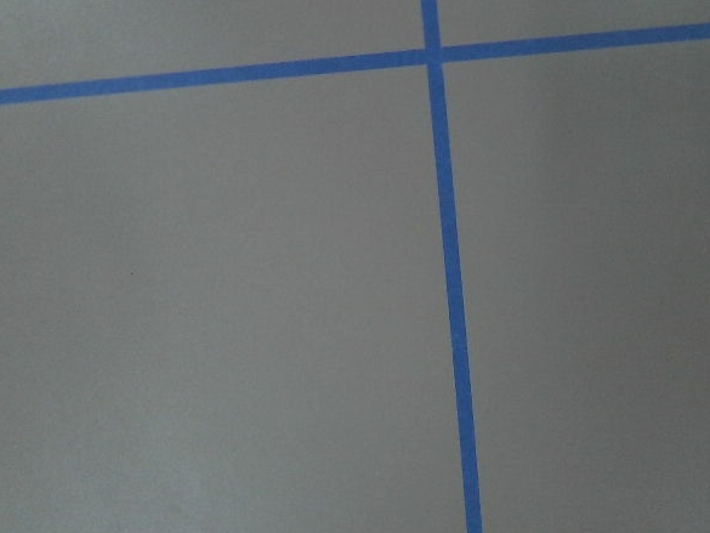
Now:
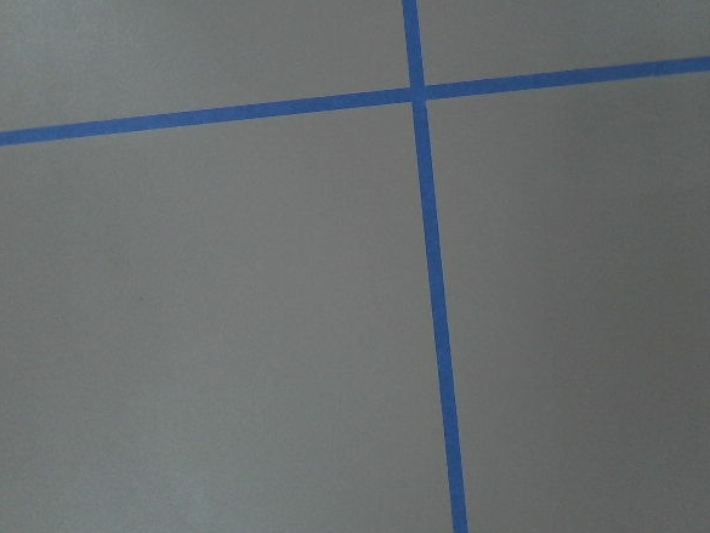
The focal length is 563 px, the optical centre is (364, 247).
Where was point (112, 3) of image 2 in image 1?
out of view
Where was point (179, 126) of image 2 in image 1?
[175, 88]
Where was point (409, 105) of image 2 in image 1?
[424, 67]
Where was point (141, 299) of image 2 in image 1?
[133, 273]
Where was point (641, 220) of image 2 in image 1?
[669, 196]
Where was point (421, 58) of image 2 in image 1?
[438, 18]
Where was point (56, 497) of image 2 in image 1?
[42, 483]
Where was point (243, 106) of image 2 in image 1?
[245, 66]
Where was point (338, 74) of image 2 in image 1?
[348, 33]
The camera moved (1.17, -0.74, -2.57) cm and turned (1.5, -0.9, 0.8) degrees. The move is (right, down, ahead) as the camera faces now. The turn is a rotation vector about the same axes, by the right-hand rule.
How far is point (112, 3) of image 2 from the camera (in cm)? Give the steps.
In image 1: out of view, so can't triangulate
Depth ≈ 40.0 cm
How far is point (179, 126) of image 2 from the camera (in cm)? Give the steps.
In image 1: (175, 88)
Lens distortion: small
Without the rotation = (175, 88) rotated by (-1.5, 0.9, -0.8) degrees = (184, 107)
Shift in y = 107 - 126 = -19 px
Pixels from centre = 107 - 247 = -140 px
Depth = (focal length * move down - pixels from centre * move ahead) / shift = (563 * (-0.74) - (-140) * (-2.57)) / (-19) = (-416.62 - 359.8) / (-19) = -776.42 / (-19) = 40.9 cm
